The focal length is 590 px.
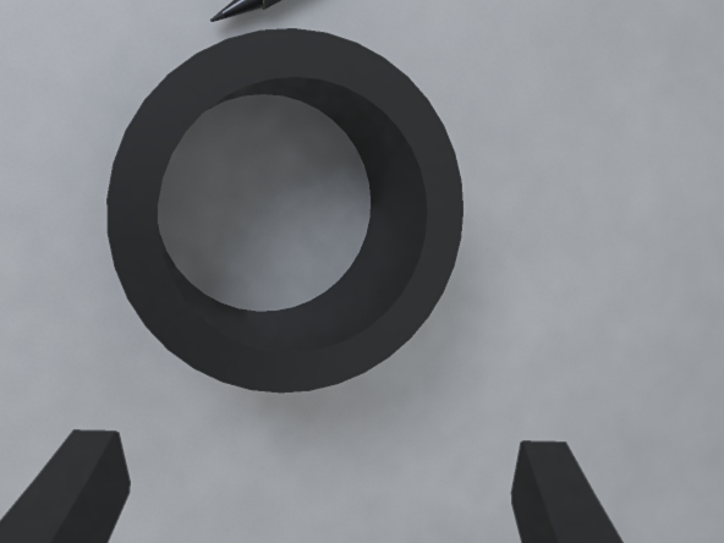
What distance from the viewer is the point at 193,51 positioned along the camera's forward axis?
189 millimetres

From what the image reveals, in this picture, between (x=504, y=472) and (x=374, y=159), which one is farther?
(x=504, y=472)

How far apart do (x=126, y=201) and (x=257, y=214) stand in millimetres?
64

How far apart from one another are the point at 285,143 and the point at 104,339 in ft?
0.296

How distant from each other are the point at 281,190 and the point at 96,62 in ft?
0.230

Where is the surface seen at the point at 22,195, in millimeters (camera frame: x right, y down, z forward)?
(-105, -24, 180)

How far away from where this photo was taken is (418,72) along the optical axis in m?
0.216

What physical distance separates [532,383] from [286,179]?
0.461ft

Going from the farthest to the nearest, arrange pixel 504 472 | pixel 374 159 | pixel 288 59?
pixel 504 472 > pixel 374 159 > pixel 288 59

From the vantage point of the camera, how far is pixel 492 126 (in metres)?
0.230

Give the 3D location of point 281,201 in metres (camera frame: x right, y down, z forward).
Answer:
(-0.028, -0.025, 0.208)

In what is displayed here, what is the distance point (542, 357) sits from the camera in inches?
10.20

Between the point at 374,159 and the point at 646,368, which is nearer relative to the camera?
the point at 374,159

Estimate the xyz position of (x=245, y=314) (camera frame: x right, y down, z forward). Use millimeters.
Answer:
(-40, 15, 202)

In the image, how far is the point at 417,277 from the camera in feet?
0.582

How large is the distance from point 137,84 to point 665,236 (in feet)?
0.754

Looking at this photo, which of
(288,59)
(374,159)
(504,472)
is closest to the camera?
(288,59)

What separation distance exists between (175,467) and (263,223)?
94 millimetres

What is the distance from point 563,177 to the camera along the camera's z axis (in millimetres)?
245

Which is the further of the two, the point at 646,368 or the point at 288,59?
the point at 646,368

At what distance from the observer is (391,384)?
236 mm

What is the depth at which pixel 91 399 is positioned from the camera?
198 mm

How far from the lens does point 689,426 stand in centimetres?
29.8
